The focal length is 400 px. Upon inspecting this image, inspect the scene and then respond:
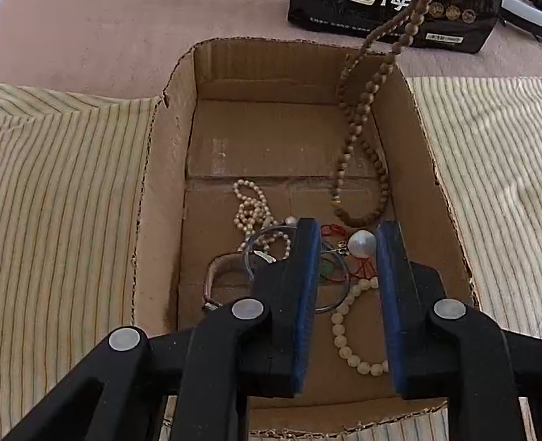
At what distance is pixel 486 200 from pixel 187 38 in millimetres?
324

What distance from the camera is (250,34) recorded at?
1.262 feet

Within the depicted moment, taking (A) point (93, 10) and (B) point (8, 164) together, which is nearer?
(B) point (8, 164)

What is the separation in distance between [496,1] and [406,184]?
0.26 meters

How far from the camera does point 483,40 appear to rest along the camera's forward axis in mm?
379

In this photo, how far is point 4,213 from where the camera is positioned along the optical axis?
26.4cm

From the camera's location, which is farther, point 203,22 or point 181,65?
point 203,22

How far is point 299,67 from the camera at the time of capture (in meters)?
0.30

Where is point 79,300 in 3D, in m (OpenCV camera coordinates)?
(-0.129, 0.059, 0.245)

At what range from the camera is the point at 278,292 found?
9.0 cm

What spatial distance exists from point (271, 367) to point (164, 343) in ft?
0.08

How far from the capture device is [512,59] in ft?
1.33

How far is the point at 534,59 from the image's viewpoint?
410 mm

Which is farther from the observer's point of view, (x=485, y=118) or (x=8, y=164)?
(x=485, y=118)

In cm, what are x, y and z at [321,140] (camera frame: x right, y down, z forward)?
(4.0, -6.3, 31.4)

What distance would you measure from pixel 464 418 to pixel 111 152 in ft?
0.98

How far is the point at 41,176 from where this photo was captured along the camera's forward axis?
0.28 metres

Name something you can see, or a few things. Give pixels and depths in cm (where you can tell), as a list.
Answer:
- cream bead string (248, 212)
- silver ball pendant (361, 242)
- striped cloth (23, 215): 26.5 cm
- brown wooden bead necklace (412, 6)
- open cardboard box (160, 176): 24.6 cm
- cream bead bracelet (350, 339)
